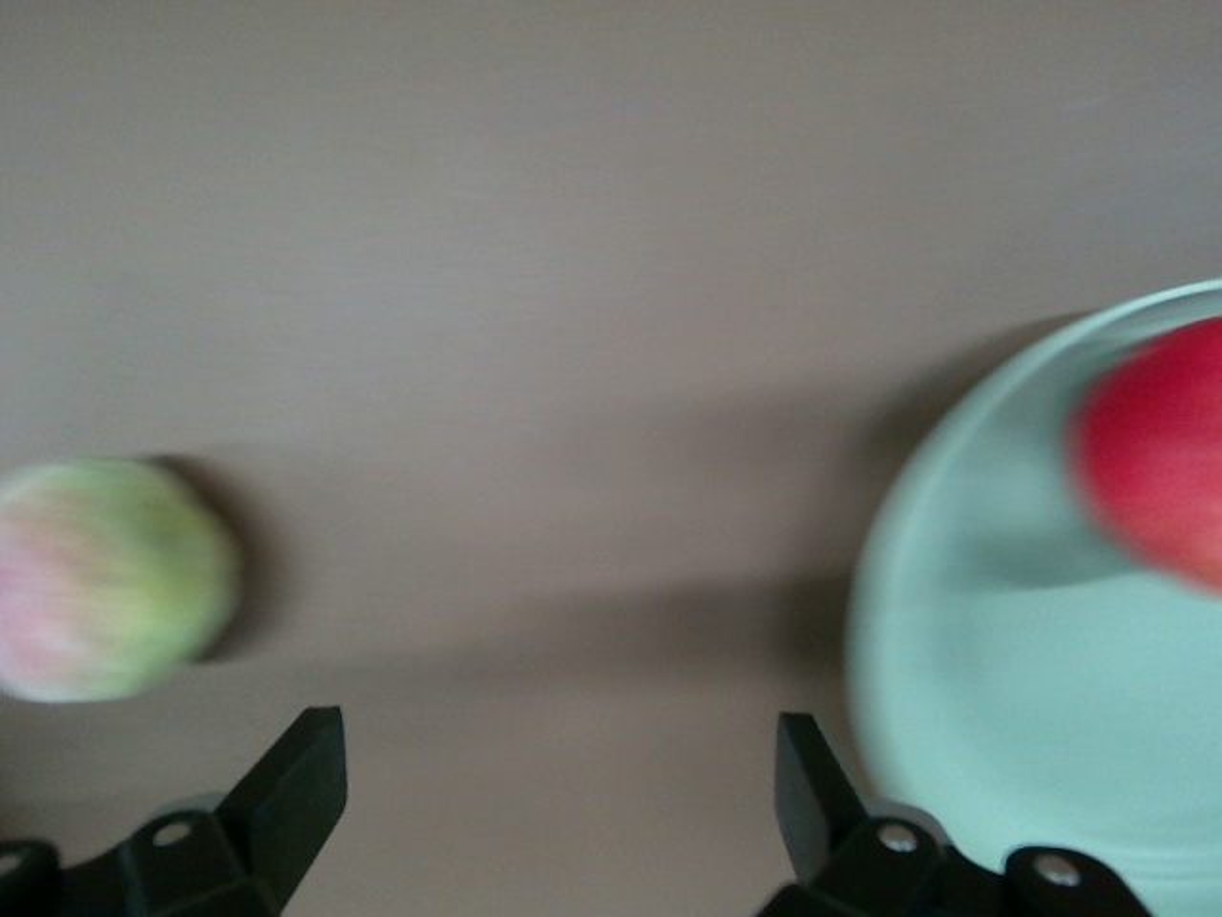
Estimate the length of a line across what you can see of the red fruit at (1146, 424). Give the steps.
Real span ≈ 6.0 cm
Opposite edges: (1146, 344), (1146, 560)
Apparent span = 560 − 344 = 216 px
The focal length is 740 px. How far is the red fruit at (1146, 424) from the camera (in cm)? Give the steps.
Distance = focal length × real span / apparent span = 740 × 6.0 / 216 = 20.6 cm
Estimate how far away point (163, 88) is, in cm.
26.0
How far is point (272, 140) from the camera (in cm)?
26.0
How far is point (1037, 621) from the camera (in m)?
0.252
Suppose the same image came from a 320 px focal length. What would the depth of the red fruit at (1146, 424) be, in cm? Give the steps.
Distance = focal length × real span / apparent span = 320 × 6.0 / 216 = 8.9 cm
